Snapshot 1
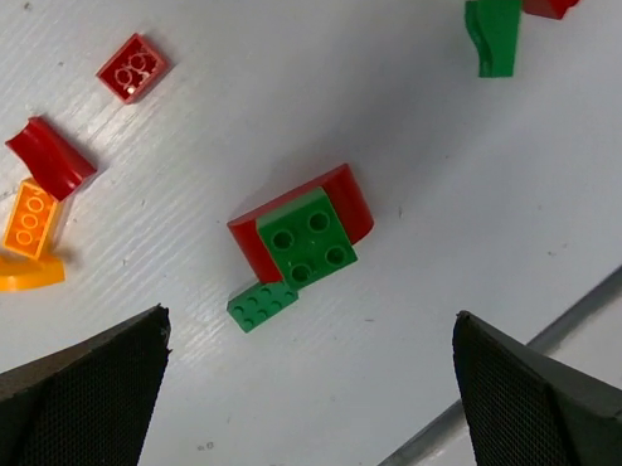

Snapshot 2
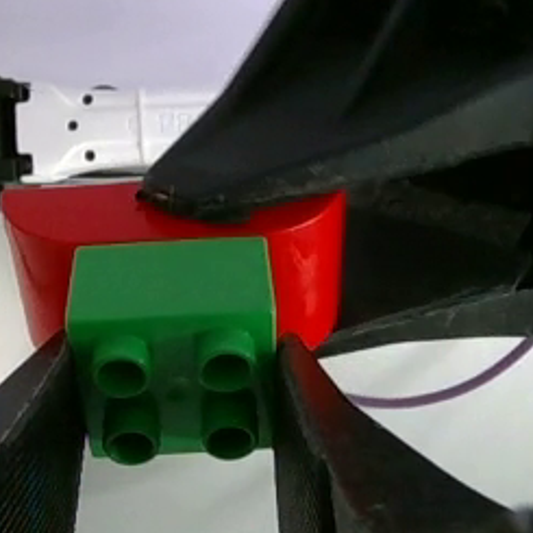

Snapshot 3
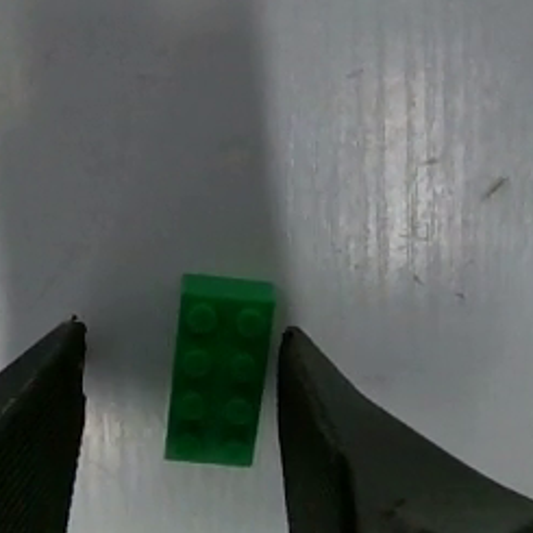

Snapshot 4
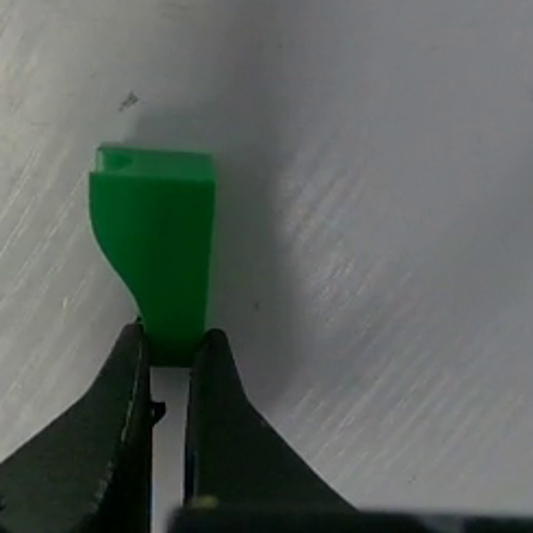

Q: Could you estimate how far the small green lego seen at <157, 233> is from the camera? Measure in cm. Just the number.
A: 12.7
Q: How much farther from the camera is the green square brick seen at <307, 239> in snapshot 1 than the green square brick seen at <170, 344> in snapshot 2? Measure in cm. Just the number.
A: 6.9
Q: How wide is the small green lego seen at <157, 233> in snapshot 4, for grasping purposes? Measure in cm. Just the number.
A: 1.6
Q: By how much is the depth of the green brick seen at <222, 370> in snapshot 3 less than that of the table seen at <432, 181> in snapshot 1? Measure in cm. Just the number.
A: 9.1
